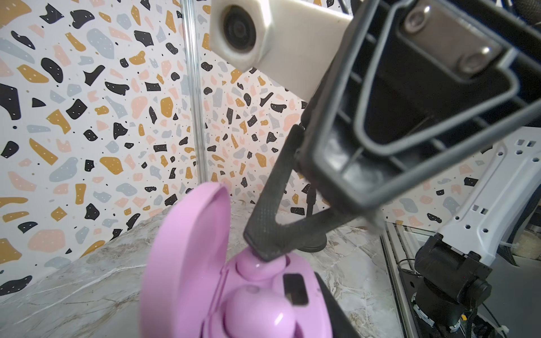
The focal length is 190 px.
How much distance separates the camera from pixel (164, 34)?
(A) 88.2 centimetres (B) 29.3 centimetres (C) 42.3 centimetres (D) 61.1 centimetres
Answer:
D
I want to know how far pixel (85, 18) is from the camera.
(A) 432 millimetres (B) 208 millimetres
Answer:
A
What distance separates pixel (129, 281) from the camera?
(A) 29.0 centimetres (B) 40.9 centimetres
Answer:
B
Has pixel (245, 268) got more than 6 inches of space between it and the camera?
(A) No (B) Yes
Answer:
A
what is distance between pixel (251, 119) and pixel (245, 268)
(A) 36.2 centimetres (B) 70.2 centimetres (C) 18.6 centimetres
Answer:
B
